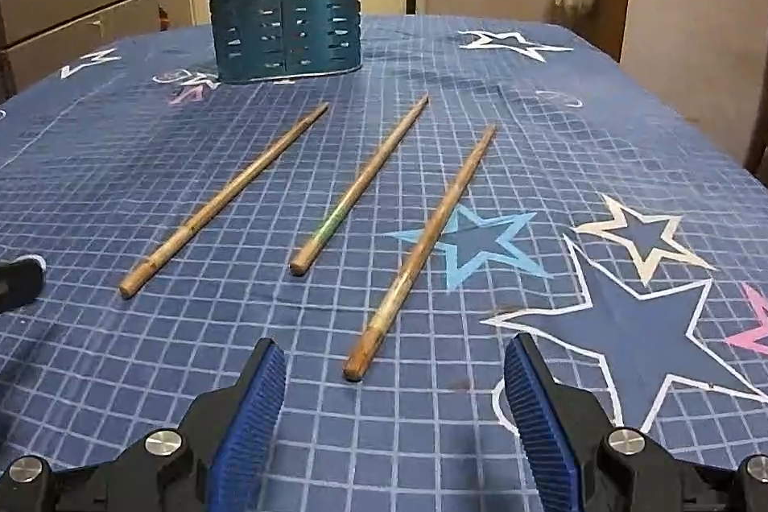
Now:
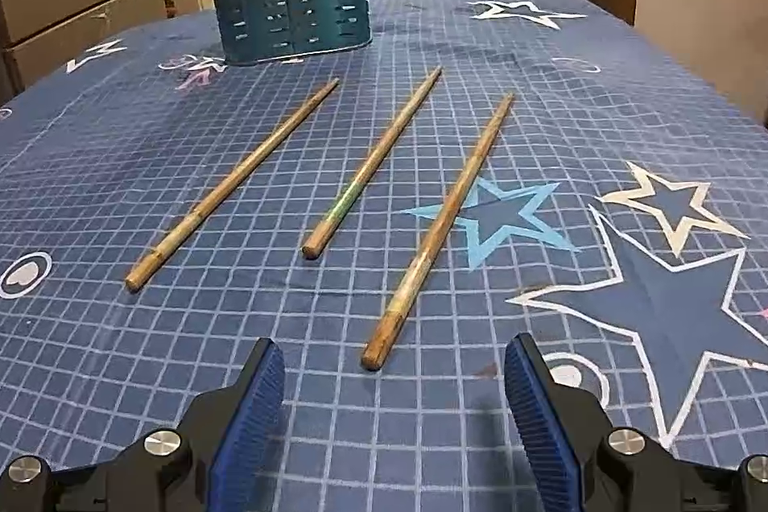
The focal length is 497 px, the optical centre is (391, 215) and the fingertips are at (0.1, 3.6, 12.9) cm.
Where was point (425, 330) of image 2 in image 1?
[404, 345]
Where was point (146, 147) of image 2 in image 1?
[139, 159]
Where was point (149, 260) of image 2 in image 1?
[142, 269]
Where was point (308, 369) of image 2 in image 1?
[293, 377]
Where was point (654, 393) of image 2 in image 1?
[617, 410]
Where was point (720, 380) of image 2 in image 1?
[681, 401]
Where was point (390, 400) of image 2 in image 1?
[369, 409]
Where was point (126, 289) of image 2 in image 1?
[120, 295]
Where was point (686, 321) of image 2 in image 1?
[651, 346]
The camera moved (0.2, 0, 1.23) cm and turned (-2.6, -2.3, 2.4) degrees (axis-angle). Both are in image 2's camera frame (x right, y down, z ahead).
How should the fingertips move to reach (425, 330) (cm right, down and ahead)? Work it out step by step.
In image 1: (404, 345)
Lens distortion: too large to triangulate
Estimated depth: about 16.8 cm
Right of the camera = (x - centre x) * depth / focal length = (425 - 391) * 16.8 / 497 = 1.1 cm
Down from the camera = (y - centre y) * depth / focal length = (330 - 215) * 16.8 / 497 = 3.9 cm
From the fingertips = (right, down, depth) - fingertips = (1.1, 3.9, 16.8) - (0.1, 3.6, 12.9) = (1.0, 0.3, 3.9) cm
If I closed now, would that point be between the fingertips? no
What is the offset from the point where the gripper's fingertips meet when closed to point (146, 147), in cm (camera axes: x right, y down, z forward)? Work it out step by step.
In image 1: (139, 159)
Lens distortion: too large to triangulate
Estimated depth: about 31.0 cm
Right of the camera: about -16.9 cm
Down from the camera: about -4.7 cm
From the fingertips = (right, down, depth) - fingertips = (-16.9, -4.7, 31.0) - (0.1, 3.6, 12.9) = (-17.0, -8.3, 18.1) cm
If I closed now, would that point be between the fingertips? no
